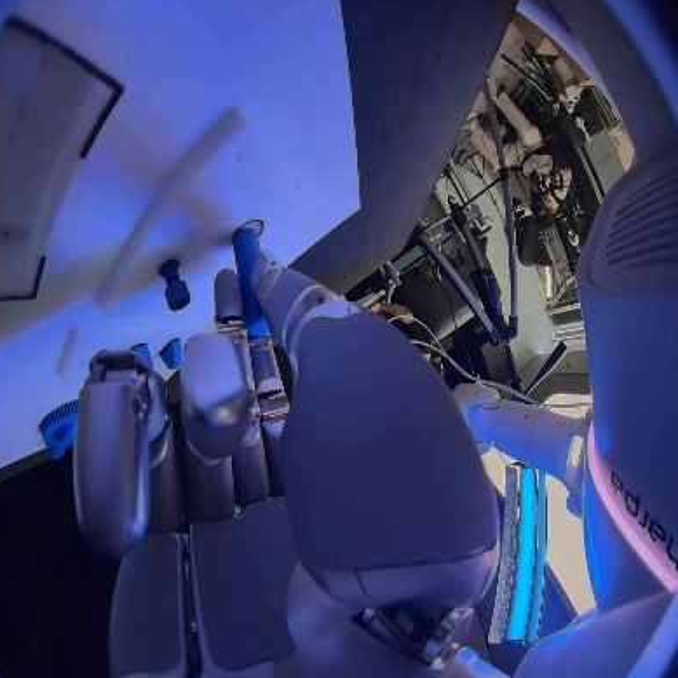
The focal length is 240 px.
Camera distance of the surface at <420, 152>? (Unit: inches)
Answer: 7.8
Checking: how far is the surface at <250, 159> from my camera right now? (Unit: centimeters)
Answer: 8.9
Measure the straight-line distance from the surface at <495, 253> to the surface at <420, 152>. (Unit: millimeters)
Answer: 2635
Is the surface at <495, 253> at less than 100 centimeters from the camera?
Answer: No.
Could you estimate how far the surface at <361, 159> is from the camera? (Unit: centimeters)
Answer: 16.0
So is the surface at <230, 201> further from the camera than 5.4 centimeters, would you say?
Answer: Yes.
